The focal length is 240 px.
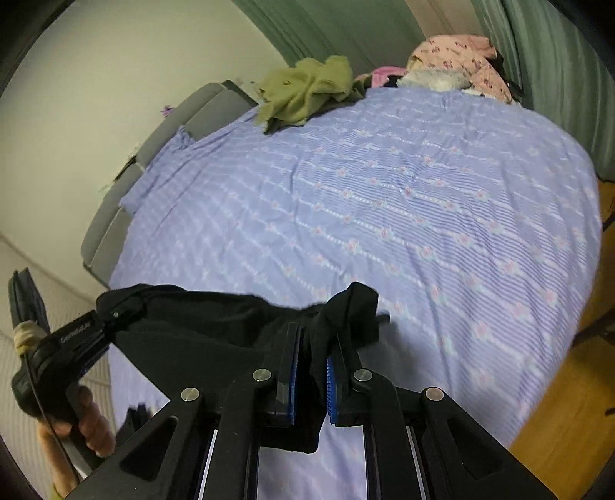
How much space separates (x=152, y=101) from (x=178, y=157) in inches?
30.46

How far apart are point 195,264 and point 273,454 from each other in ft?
1.74

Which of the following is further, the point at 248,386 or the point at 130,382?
the point at 130,382

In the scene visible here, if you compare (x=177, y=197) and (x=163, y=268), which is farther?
(x=177, y=197)

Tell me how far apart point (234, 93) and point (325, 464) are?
2.07 meters

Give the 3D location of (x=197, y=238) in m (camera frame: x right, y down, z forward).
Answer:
(-0.359, -0.082, 0.689)

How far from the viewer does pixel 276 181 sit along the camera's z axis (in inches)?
24.48

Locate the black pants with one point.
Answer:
[215, 327]

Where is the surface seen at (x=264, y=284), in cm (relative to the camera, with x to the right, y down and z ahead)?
(-9.2, 3.8, 45.7)

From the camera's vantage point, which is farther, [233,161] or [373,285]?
[233,161]

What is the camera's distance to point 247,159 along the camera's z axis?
2.712 feet

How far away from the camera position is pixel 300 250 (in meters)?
0.46

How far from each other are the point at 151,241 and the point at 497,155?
4.528ft

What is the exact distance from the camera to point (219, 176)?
0.90 metres

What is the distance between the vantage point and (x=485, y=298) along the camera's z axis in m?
0.26

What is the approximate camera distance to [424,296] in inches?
11.98

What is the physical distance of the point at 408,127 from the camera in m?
0.48

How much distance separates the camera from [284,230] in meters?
0.51
